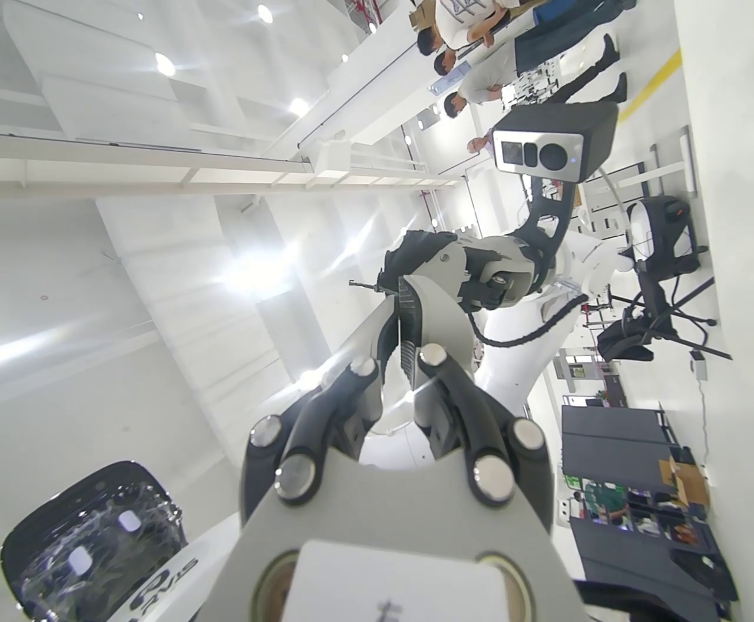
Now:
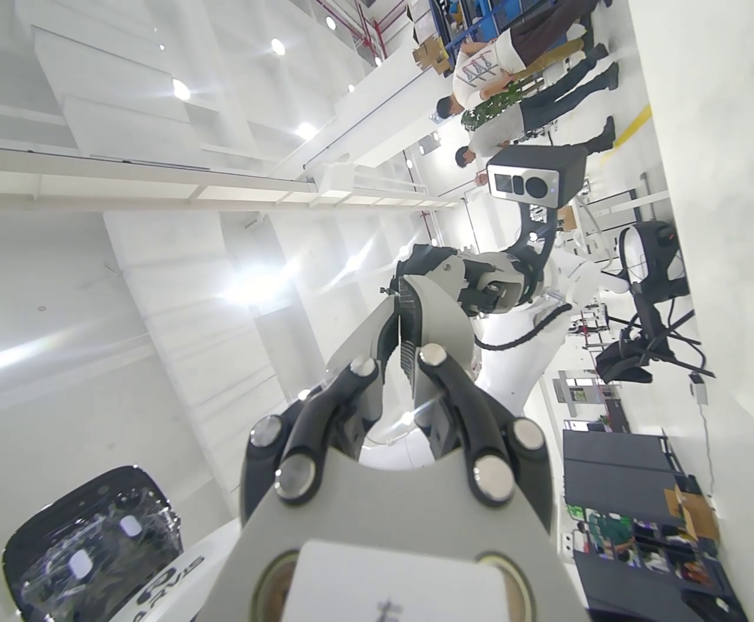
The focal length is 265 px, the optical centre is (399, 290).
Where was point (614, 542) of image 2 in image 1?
[608, 509]
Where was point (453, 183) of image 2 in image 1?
[453, 160]
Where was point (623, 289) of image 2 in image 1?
[627, 267]
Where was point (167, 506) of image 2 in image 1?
[167, 500]
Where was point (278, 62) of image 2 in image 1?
[266, 31]
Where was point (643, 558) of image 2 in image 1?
[635, 522]
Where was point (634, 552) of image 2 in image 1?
[627, 517]
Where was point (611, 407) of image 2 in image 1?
[610, 383]
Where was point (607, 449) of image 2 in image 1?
[604, 423]
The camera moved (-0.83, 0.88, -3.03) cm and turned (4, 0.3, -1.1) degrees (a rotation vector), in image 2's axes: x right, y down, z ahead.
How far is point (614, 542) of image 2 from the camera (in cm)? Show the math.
Match in image 1: (608, 509)
Lens distortion: small
With the camera's turn undone = (608, 509) rotated by (-4, -0.3, 1.1) degrees = (614, 545)
Parallax in y = 545 - 542 = 3 px, too small to triangulate
Estimated depth ≈ 346.2 cm
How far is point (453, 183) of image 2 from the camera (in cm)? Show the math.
Match in image 1: (453, 160)
Lens distortion: small
With the camera's turn undone = (453, 160) rotated by (-4, -0.3, 1.1) degrees = (452, 183)
Parallax in x = 452 - 453 = -1 px, too small to triangulate
Estimated depth ≈ 697.8 cm
